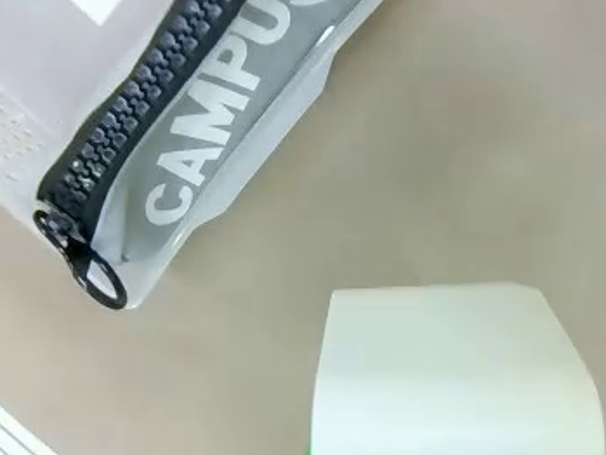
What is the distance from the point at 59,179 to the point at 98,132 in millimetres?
29

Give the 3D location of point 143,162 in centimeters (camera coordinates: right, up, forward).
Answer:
(-7.4, 3.0, 28.2)

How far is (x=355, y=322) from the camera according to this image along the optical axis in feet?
0.376

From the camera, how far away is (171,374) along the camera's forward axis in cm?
39.6

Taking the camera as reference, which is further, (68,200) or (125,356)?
(125,356)

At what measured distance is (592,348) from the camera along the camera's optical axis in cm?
35.5

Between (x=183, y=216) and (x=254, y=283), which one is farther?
(x=254, y=283)

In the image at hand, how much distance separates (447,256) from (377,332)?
0.829 feet

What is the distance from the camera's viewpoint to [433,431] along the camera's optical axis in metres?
0.086

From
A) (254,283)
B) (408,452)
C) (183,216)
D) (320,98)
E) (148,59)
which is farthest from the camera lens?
(254,283)

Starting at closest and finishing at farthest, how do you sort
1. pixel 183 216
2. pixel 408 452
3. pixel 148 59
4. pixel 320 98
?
pixel 408 452, pixel 148 59, pixel 183 216, pixel 320 98

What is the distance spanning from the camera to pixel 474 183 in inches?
13.40

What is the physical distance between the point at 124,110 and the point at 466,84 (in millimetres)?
182

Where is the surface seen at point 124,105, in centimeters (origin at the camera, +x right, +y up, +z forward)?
(-7.2, 4.9, 24.3)

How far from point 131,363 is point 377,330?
32.2 cm

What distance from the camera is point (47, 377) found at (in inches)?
16.17

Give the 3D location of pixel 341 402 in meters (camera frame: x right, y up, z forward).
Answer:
(0.005, -0.026, 0.091)

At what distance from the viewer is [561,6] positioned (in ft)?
1.015

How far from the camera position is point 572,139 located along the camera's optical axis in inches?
12.86

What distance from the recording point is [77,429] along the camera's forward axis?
0.419 meters

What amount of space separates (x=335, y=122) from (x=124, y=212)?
12.6cm

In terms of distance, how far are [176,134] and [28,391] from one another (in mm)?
245
